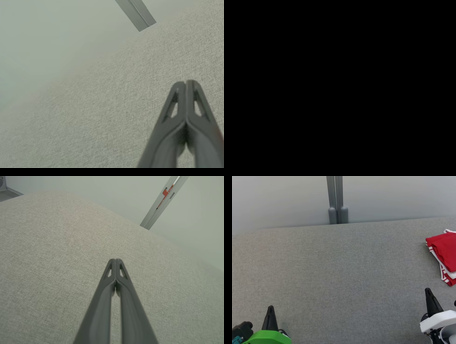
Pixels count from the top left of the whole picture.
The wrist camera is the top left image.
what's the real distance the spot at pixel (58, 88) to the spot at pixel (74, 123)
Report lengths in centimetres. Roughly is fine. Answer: Close to 17 centimetres.
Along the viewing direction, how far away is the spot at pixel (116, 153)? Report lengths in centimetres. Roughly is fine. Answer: Looks like 25 centimetres.
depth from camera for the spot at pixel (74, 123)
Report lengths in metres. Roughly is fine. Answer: Its depth is about 0.35 metres.
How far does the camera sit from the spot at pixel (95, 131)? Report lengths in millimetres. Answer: About 302 millimetres.
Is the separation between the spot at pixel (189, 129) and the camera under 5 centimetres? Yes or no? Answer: no
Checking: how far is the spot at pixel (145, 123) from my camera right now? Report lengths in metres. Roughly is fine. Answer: Roughly 0.25 metres from the viewpoint.
